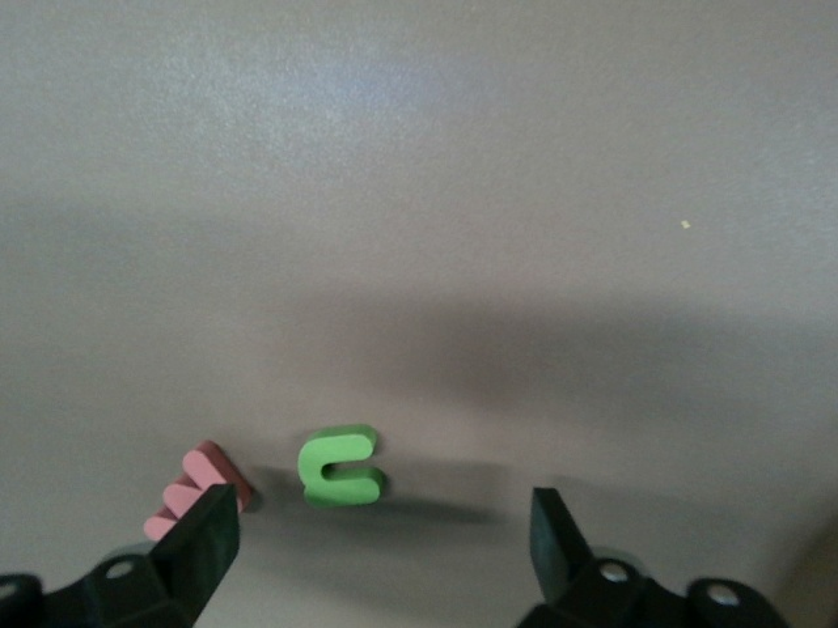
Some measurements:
Give me the fingertip distance to the green letter. Report lengths in inches. Return JSON.
=> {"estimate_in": 1.0}
